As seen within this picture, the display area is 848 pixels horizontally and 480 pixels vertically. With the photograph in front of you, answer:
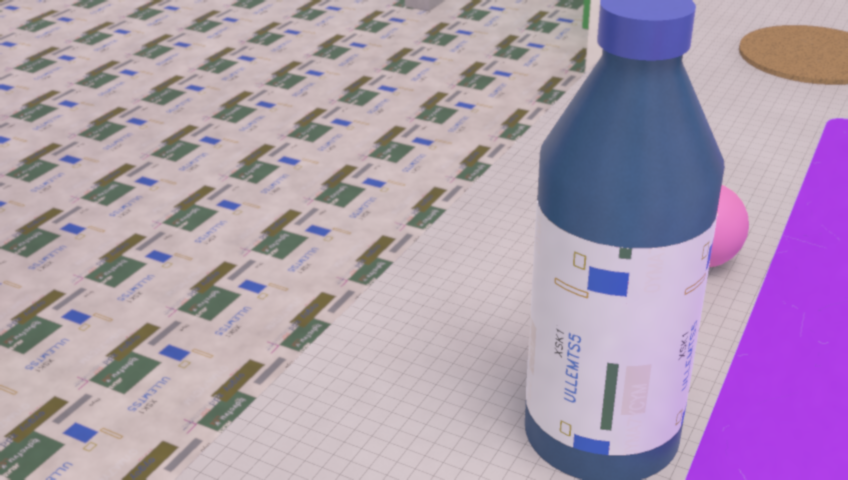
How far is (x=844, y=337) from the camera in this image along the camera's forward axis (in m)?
0.478

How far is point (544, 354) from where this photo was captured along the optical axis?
1.278ft

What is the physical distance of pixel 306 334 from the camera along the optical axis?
1981 millimetres

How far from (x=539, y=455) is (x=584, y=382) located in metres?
0.050

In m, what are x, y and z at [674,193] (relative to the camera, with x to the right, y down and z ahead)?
(0.080, -0.015, 0.337)

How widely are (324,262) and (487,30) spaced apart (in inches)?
54.52

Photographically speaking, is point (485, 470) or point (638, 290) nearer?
point (638, 290)

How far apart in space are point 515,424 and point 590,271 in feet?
0.334

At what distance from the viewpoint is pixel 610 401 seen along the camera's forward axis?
0.381 m

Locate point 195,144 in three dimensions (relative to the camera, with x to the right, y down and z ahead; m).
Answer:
(-0.577, -0.241, 2.655)

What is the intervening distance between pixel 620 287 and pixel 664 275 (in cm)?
1.5

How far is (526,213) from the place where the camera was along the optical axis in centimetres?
57.5

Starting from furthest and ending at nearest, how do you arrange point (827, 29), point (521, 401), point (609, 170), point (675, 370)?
point (827, 29), point (521, 401), point (675, 370), point (609, 170)

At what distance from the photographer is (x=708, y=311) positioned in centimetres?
49.7

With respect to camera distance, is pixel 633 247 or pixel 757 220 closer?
pixel 633 247

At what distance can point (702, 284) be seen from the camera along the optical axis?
37.0 cm

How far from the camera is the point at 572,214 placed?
349 mm
